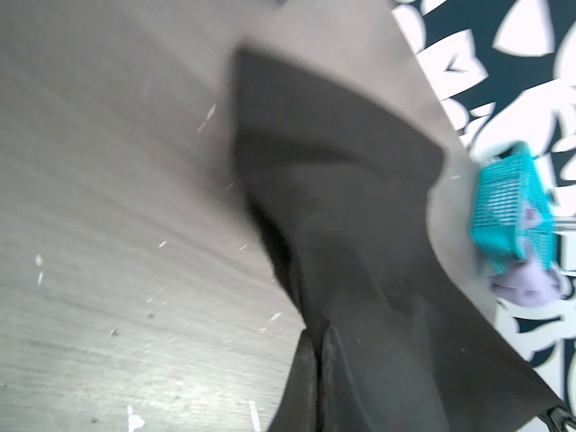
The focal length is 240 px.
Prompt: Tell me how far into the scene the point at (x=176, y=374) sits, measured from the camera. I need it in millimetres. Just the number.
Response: 221

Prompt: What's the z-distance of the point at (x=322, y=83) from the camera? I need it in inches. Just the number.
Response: 12.4

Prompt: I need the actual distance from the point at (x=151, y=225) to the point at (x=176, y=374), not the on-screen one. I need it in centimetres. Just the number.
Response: 12.0

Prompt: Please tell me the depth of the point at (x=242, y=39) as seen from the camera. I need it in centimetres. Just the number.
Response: 25.9

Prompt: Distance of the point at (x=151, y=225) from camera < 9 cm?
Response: no

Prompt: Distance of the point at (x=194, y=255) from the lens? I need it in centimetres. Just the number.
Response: 23.1

